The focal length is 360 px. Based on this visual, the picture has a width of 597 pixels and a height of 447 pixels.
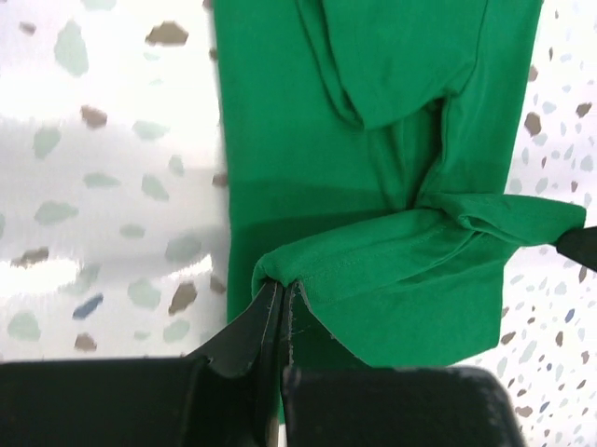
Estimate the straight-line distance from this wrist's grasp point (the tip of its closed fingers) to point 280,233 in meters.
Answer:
0.061

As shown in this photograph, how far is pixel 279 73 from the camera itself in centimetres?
18.9

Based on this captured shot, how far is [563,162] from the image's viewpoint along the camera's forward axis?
12.11 inches

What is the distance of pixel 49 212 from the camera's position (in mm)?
167

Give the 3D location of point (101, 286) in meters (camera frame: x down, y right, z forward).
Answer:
(0.030, -0.103, 0.183)

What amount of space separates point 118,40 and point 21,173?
7.4 centimetres

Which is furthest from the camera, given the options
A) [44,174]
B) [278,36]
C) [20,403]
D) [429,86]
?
[429,86]

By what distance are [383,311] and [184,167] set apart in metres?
0.142

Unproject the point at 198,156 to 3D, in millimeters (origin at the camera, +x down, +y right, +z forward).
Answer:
(-36, -55, 188)

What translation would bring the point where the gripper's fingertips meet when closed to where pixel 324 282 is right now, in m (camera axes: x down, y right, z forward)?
(0.001, 0.017, 0.018)

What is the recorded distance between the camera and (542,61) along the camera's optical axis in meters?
0.272

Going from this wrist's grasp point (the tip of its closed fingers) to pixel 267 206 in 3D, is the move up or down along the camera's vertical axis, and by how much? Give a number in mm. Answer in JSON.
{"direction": "up", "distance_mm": 36}

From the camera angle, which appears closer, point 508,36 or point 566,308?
point 508,36

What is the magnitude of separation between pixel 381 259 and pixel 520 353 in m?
0.250

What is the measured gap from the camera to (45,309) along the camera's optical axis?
0.175 meters

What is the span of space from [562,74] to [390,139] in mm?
178

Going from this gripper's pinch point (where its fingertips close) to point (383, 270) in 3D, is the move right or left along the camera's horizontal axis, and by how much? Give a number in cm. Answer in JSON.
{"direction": "right", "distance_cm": 4.9}

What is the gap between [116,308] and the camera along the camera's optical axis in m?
0.188

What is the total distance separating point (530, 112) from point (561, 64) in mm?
46

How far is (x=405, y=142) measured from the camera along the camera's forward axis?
222 mm

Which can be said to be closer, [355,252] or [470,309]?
[355,252]

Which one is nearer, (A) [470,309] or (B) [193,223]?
(B) [193,223]

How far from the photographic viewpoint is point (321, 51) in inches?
7.54

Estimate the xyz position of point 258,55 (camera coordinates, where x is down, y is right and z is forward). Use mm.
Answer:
(-87, -23, 183)

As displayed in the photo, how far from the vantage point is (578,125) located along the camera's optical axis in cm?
30.5

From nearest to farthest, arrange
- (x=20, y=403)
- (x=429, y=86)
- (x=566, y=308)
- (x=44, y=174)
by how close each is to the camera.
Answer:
1. (x=20, y=403)
2. (x=44, y=174)
3. (x=429, y=86)
4. (x=566, y=308)

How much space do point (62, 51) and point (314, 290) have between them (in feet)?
0.497
